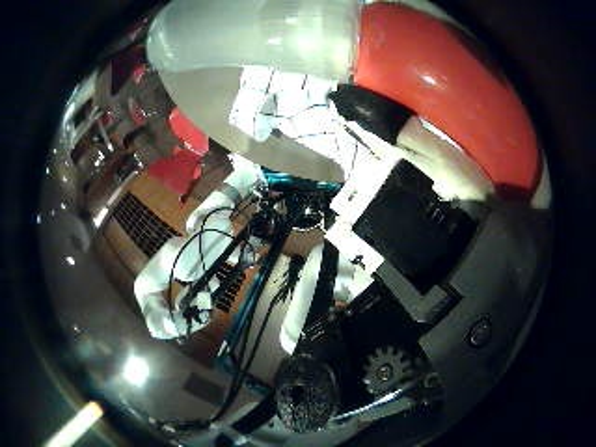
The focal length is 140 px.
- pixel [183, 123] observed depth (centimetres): 73.8
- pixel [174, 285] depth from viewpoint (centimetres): 194.2
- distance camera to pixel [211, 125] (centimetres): 32.8
